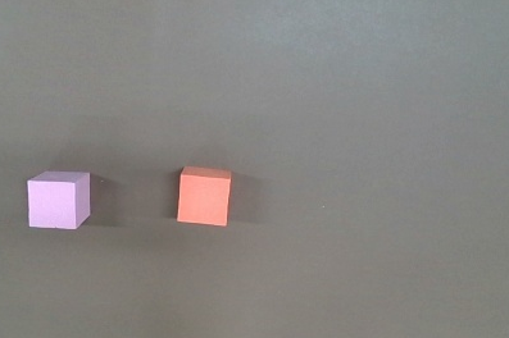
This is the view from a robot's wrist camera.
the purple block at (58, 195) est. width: 7.4 cm
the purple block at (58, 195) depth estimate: 60.8 cm
